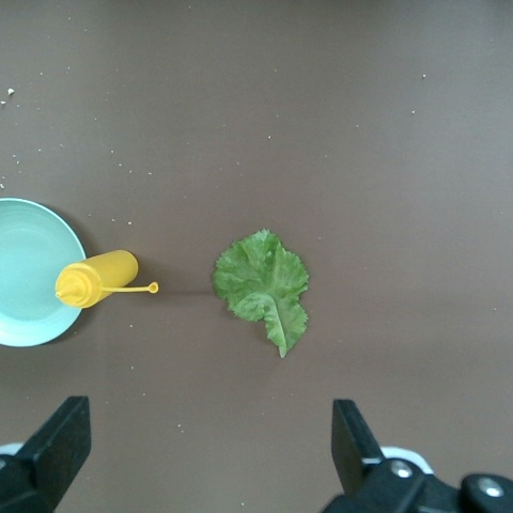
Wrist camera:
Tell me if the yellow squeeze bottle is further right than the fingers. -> no
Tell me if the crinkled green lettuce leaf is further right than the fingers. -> yes
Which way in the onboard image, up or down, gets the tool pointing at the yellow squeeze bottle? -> up
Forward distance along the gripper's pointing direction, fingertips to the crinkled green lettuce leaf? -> 0.386 m
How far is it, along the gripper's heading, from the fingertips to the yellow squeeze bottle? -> 0.253 m
